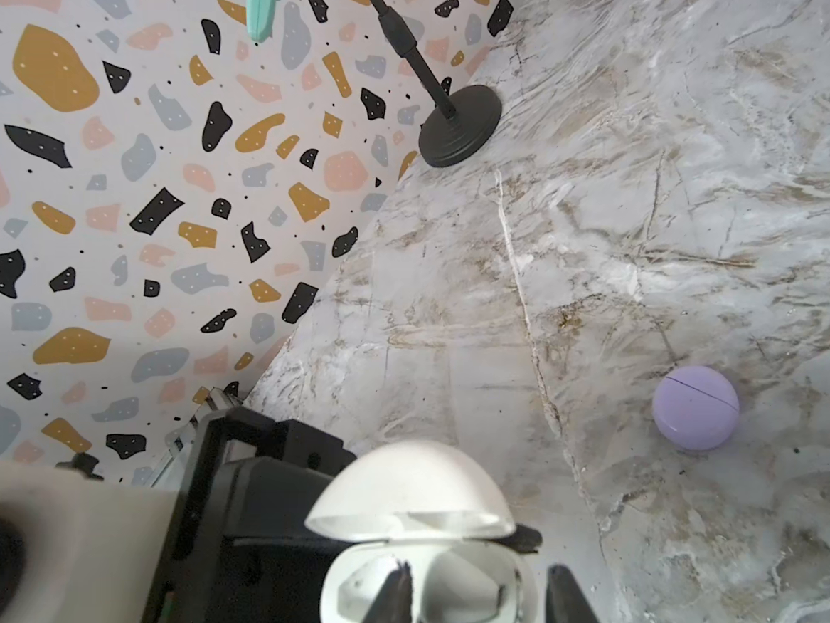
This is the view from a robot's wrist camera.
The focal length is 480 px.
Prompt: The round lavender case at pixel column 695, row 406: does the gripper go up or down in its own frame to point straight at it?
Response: Move down.

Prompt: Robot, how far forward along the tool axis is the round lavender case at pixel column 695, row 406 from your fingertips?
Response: Estimated 175 millimetres.

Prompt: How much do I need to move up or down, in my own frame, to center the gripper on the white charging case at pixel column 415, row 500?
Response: That's 10 millimetres up, gripper frame.

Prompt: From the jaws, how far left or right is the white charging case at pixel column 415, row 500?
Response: My estimate is 12 millimetres to the left.

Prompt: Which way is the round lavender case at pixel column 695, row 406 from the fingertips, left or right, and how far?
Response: My estimate is 135 millimetres to the right.

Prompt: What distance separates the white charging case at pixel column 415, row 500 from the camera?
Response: I'd say 102 millimetres.

